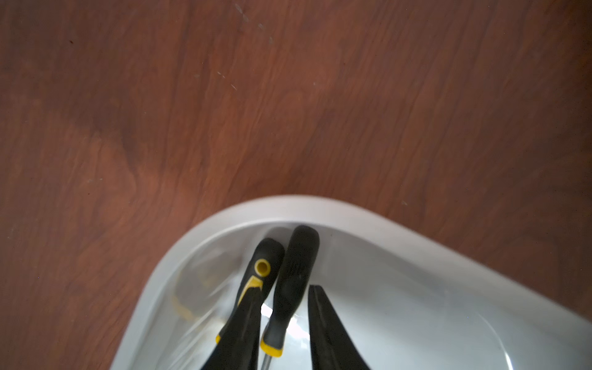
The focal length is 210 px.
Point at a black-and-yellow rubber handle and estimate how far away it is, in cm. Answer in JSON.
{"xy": [303, 261], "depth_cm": 9.6}
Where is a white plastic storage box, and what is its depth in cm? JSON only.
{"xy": [428, 311], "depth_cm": 10.3}
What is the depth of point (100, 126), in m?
0.13
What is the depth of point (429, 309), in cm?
10.3
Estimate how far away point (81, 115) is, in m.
0.14
